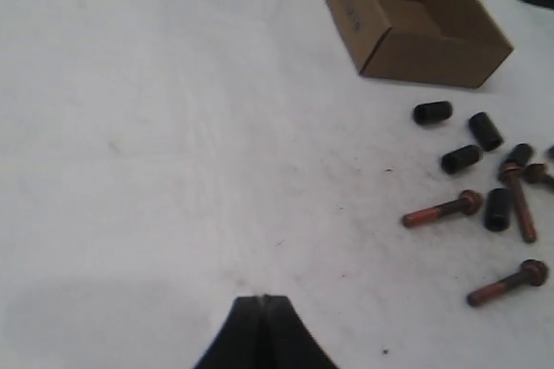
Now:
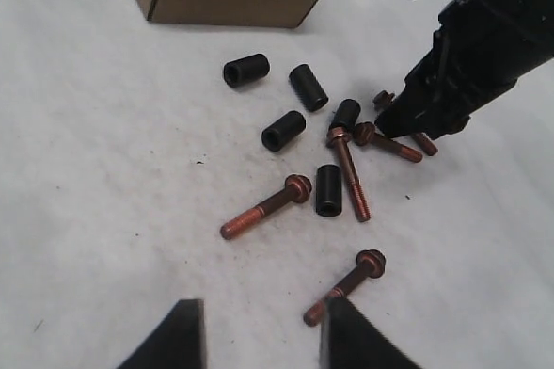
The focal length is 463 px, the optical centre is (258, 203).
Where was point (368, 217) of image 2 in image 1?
[534, 239]
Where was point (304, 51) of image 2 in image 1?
[482, 104]
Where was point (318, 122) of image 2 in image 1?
[491, 159]
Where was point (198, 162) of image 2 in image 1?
[389, 170]
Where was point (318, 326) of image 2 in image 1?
[479, 308]
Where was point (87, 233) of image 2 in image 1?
[311, 200]
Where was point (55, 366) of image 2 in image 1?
[287, 271]
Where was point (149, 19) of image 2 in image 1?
[360, 74]
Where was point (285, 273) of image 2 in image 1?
[453, 263]
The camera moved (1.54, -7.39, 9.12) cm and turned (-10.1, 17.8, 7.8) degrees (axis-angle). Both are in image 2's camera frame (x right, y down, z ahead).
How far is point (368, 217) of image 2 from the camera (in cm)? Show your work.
Same point in image 1: (534, 239)
Lens distortion: small
Corrected for the turn = (534, 239) rotated by (10.1, -17.8, -7.8) degrees = (363, 133)
Shift in y = 133 - 217 = -84 px
Pixels from centre = 133 - 203 = -70 px
Depth = (focal length × move down - pixels from centre × move ahead) / shift = (463 × (-7.39) - (-70) × 9.12) / (-84) = (-3421.57 - (-638.4)) / (-84) = -2783.17 / (-84) = 33.1 cm
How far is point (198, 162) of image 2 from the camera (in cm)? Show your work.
Same point in image 1: (389, 170)
Lens distortion: small
Corrected for the turn = (389, 170) rotated by (10.1, -17.8, -7.8) degrees = (232, 81)
Shift in y = 81 - 162 = -81 px
Pixels from centre = 81 - 203 = -122 px
Depth = (focal length × move down - pixels from centre × move ahead) / shift = (463 × (-7.39) - (-122) × 9.12) / (-81) = (-3421.57 - (-1112.64)) / (-81) = -2308.93 / (-81) = 28.5 cm
